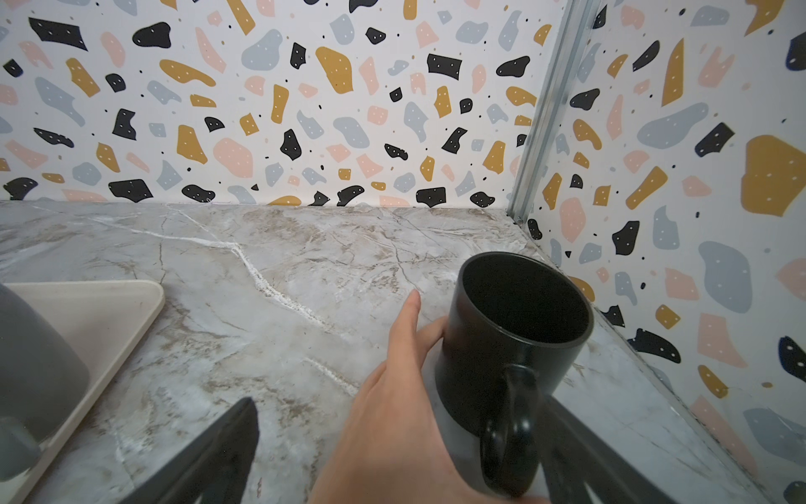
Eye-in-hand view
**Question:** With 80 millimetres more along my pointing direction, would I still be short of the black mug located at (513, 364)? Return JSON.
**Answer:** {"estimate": false}

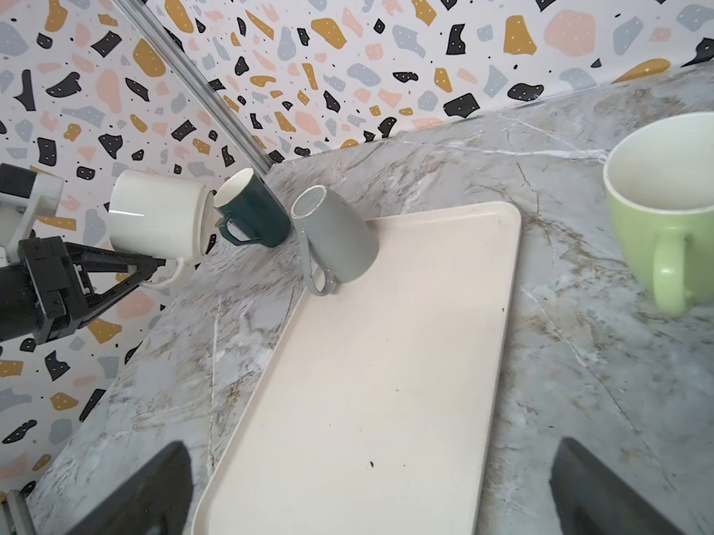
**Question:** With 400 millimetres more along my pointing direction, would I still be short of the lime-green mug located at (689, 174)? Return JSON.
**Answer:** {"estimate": false}

